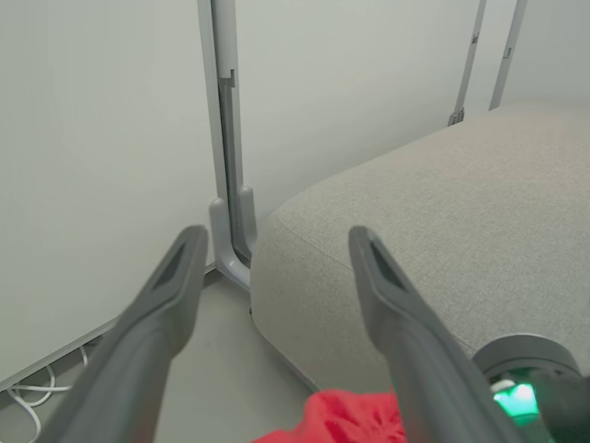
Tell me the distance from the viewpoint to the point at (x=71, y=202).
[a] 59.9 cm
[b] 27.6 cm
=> [a]
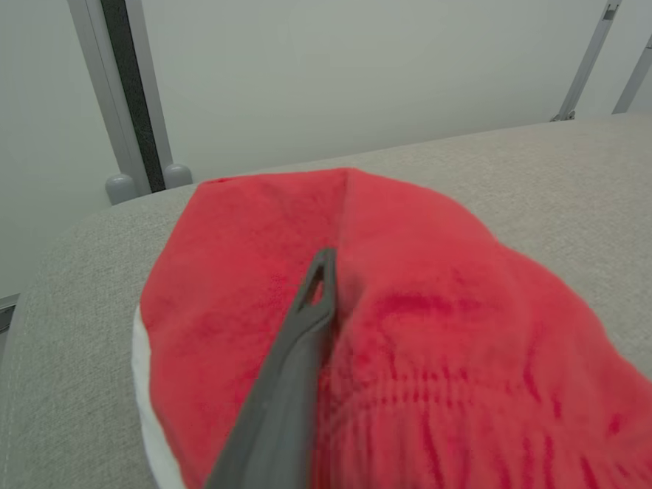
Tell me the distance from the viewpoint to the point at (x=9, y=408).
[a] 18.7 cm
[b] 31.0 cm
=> [a]
